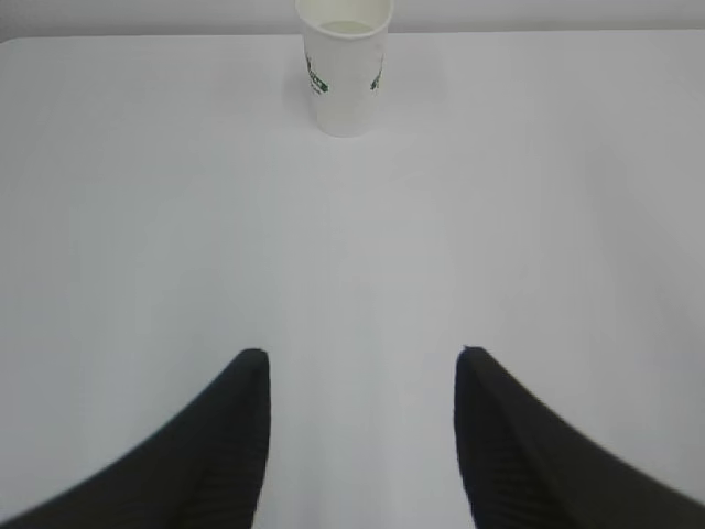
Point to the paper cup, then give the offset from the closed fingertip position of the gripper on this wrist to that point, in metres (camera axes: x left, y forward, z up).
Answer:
(346, 64), offset (0.008, 0.327, 0.185)

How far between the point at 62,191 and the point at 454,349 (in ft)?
1.155

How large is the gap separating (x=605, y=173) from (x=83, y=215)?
1.491 feet

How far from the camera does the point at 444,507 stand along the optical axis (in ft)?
1.040

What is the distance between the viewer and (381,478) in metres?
0.326

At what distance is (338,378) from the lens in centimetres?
36.5

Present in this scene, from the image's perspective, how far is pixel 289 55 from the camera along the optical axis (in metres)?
0.604

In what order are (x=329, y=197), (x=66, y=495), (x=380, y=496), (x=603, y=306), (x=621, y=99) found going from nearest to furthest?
(x=66, y=495) → (x=380, y=496) → (x=603, y=306) → (x=329, y=197) → (x=621, y=99)

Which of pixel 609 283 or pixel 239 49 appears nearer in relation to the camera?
pixel 609 283

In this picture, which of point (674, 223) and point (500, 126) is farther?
point (500, 126)

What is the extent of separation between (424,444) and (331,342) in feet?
0.305

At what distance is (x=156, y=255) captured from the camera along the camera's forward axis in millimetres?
428

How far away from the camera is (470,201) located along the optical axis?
1.539ft

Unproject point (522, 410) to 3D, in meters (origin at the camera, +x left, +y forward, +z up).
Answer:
(-0.028, 0.090, -0.027)

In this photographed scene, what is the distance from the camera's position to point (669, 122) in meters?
0.538

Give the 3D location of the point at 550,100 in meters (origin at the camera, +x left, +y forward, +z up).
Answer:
(-0.203, 0.559, 0.149)

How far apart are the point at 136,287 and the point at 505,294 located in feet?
0.910

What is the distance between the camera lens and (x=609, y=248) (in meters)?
0.439
